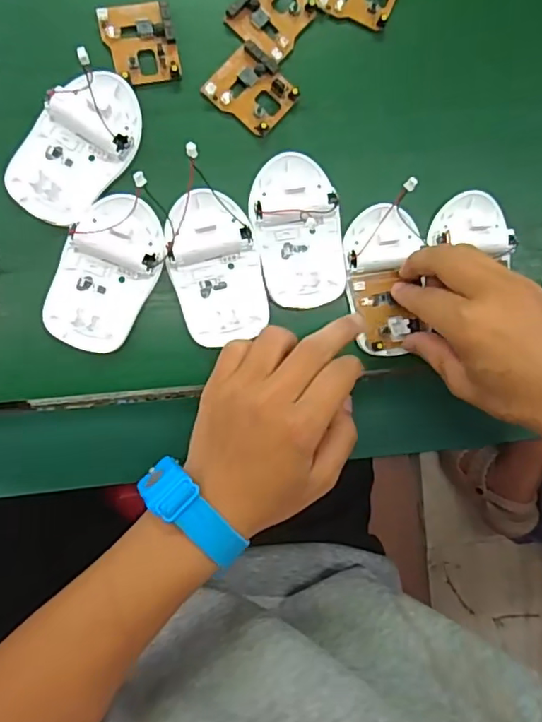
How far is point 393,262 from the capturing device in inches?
13.96

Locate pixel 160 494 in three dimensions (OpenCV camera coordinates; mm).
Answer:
(-60, 72, 303)

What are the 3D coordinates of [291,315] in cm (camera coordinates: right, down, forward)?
(1.3, -3.0, 36.0)

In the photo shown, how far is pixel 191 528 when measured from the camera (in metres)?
0.30

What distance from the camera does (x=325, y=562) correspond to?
0.49 meters

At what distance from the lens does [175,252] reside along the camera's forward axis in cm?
33.6

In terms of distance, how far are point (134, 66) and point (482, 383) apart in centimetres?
28.5

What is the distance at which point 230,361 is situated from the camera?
1.065 ft

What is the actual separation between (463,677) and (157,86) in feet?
1.36

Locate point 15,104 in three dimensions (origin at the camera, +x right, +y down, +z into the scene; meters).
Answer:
(-0.159, -0.159, 0.341)

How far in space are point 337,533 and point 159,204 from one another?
34.9cm

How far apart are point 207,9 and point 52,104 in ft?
0.39

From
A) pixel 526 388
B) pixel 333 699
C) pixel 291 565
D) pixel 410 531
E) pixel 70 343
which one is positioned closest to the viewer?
pixel 526 388

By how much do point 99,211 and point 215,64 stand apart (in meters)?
0.12

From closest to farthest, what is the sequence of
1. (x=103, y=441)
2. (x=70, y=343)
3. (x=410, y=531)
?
(x=70, y=343), (x=103, y=441), (x=410, y=531)

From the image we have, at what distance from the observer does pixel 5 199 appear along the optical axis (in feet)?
1.11

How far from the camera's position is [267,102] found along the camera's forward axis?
360mm

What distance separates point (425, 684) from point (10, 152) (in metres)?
0.42

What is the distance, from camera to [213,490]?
309mm

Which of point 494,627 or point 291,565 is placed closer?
point 291,565

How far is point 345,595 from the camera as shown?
0.43 m

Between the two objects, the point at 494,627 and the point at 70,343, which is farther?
the point at 494,627

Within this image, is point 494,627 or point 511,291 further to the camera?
point 494,627
